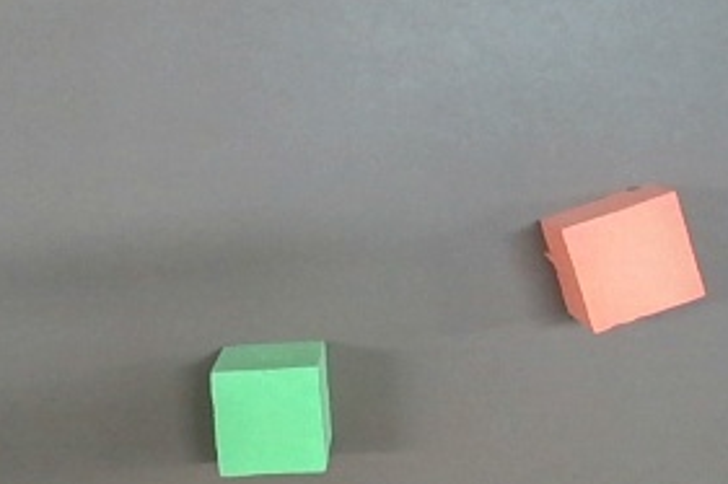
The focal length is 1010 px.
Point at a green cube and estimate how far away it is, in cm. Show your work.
Position in the image: (270, 410)
Opposite edges: (212, 412), (326, 406)
Size in the image = sqrt((326 - 212)**2 + (412 - 406)**2) = 114 px
Actual size ~ 6.2 cm
Depth = focal length * actual size / size in the image = 1010 * 6.2 / 114 = 54.9 cm
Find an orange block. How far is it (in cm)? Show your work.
Position in the image: (623, 249)
Opposite edges: (561, 278), (686, 237)
Size in the image = sqrt((686 - 561)**2 + (278 - 237)**2) = 132 px
Actual size ~ 6.6 cm
Depth = focal length * actual size / size in the image = 1010 * 6.6 / 132 = 50.5 cm
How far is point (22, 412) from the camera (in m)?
0.607
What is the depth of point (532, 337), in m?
0.586
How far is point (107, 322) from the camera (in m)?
0.596
